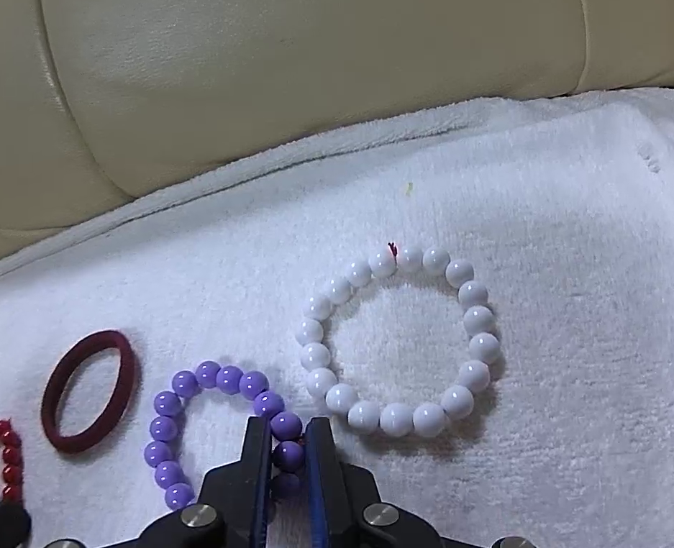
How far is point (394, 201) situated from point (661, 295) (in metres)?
0.11

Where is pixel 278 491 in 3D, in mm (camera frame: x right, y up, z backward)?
(-15, -60, -112)

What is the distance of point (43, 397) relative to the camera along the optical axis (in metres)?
0.15

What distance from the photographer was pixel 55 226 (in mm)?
232

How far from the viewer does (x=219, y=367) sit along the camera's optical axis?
14.4 cm

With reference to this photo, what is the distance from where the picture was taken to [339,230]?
0.18 metres

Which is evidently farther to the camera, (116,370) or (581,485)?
(116,370)

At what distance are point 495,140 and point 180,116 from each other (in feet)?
0.49

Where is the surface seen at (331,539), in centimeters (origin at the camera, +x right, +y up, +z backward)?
(0.0, -4.8, -7.0)

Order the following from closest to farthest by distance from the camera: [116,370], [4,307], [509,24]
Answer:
[116,370] → [509,24] → [4,307]

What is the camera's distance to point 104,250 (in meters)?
0.22

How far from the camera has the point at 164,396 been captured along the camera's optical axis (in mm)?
140

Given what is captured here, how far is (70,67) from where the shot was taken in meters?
0.18

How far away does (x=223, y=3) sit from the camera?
0.581ft

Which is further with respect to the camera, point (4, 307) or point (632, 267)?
point (4, 307)

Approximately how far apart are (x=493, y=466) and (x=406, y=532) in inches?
1.96

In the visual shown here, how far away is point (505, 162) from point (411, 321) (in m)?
0.09

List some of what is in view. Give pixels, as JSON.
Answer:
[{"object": "purple bead bracelet", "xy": [160, 434]}, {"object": "white bead bracelet", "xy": [480, 347]}]
